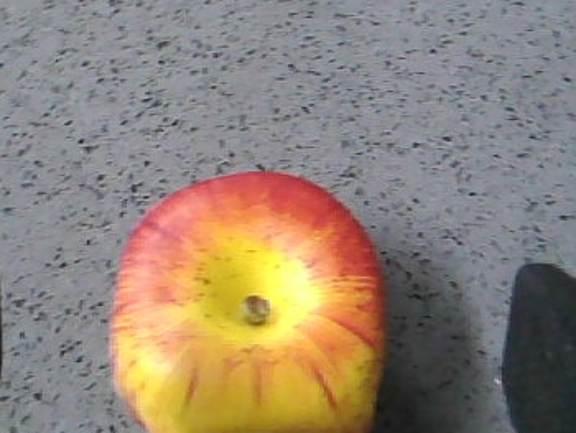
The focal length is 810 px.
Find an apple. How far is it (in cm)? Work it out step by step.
Pixel: (249, 313)
Edges: (111, 330), (384, 330)
Size in pixels = 384 - 111 = 273 px
True size ≈ 5.9 cm
Distance from the camera = focal length × true size / size in pixels = 810 × 5.9 / 273 = 17.5 cm
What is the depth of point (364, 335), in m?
0.173
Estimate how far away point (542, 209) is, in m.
0.257
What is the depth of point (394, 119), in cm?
27.1
